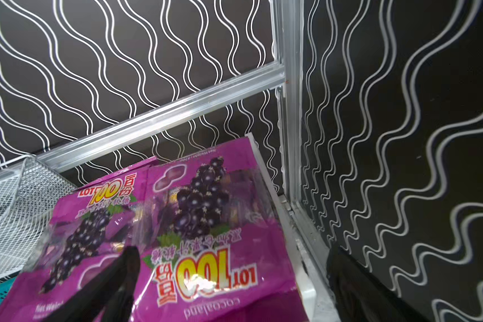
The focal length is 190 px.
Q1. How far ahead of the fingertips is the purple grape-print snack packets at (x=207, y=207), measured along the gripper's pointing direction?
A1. 2.6 inches

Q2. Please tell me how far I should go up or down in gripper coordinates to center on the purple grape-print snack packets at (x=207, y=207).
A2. down by 1.3 inches

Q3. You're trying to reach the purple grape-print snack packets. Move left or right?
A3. left

